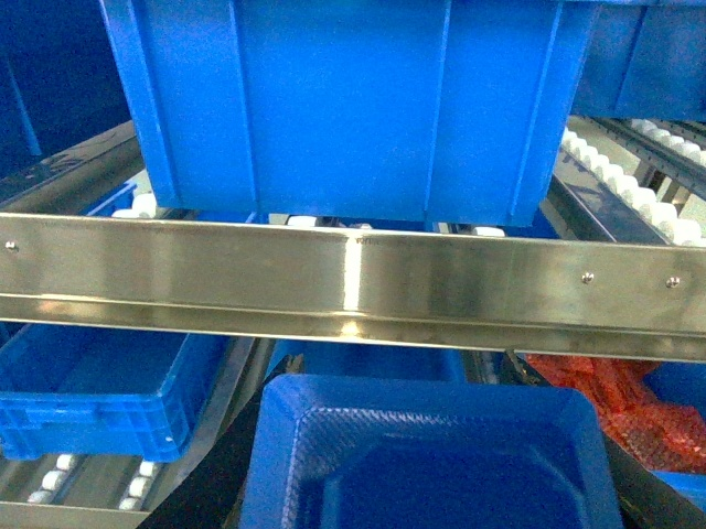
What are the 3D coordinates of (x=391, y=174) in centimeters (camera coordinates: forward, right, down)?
(33.4, 2.1, -7.5)

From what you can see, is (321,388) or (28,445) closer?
(321,388)

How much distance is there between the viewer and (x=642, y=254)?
0.29 m

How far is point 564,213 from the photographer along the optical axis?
394 millimetres

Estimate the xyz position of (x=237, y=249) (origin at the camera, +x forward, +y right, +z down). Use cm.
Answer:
(30.5, -8.6, -1.7)

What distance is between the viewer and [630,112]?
2.375 ft

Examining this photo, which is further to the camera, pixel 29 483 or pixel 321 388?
pixel 29 483

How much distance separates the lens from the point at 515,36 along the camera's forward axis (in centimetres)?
28.0

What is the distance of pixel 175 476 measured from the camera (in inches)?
28.42

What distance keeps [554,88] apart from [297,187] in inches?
7.56

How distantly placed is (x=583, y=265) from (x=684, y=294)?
0.07m

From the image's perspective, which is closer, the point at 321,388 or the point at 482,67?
the point at 321,388

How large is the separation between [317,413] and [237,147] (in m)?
0.31

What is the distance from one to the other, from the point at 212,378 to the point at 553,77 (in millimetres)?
823

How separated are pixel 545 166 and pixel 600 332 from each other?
5.08 inches

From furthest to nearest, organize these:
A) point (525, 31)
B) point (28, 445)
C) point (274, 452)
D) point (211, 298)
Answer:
point (28, 445) → point (211, 298) → point (525, 31) → point (274, 452)

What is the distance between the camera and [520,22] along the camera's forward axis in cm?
27.6

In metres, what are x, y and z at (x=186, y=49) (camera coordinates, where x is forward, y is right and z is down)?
(0.298, -0.118, -0.152)

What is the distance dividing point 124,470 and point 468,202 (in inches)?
27.43

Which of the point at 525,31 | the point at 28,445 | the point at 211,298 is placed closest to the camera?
the point at 525,31

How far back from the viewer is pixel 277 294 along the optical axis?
0.33 metres

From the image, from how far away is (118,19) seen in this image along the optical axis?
29.0 cm

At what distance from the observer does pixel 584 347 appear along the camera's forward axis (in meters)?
0.33
